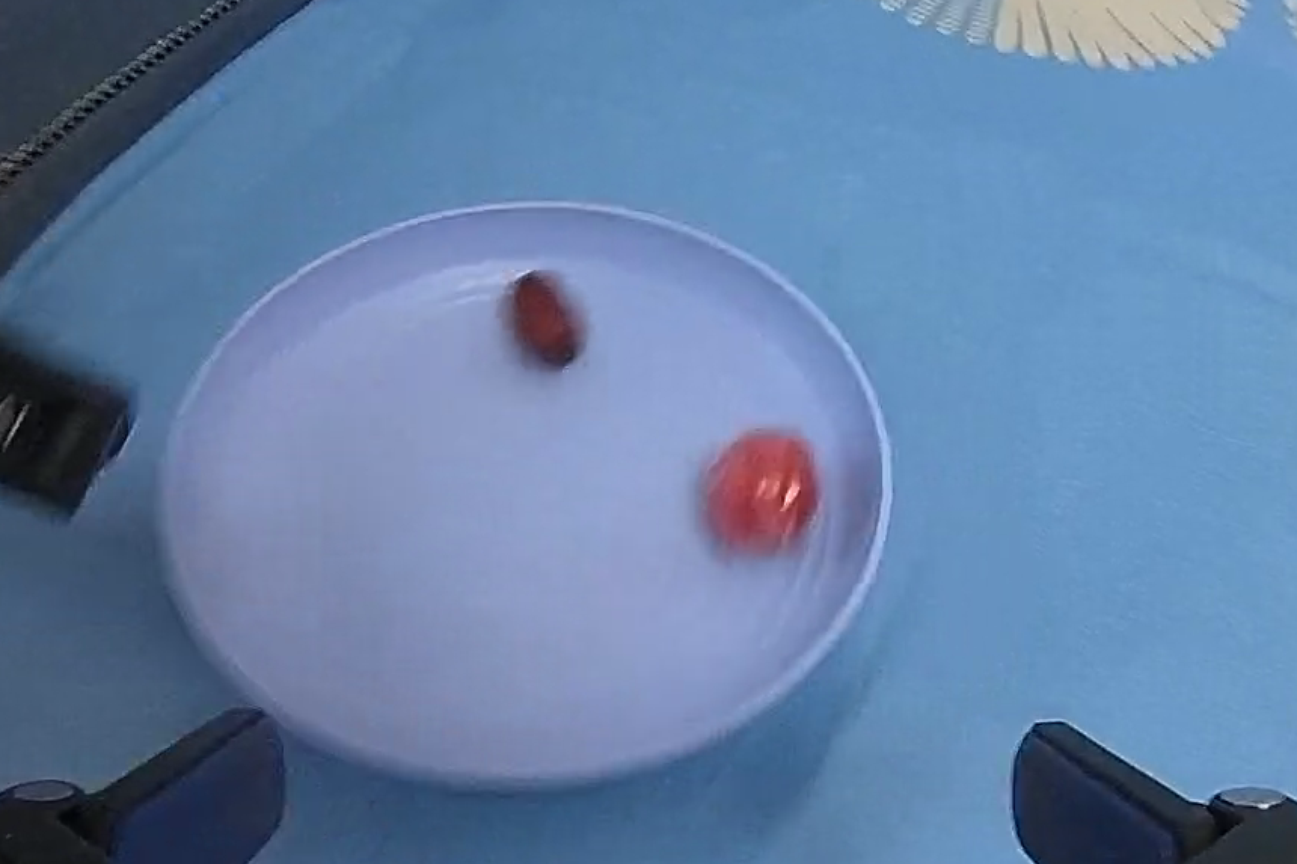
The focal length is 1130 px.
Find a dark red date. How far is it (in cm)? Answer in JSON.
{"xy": [546, 324], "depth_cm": 33.2}
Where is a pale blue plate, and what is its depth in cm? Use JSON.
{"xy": [445, 548], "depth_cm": 30.0}
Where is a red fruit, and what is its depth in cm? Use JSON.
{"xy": [763, 480], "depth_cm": 29.3}
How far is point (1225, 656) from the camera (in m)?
0.284
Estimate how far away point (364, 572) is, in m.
0.293
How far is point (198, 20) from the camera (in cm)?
41.7
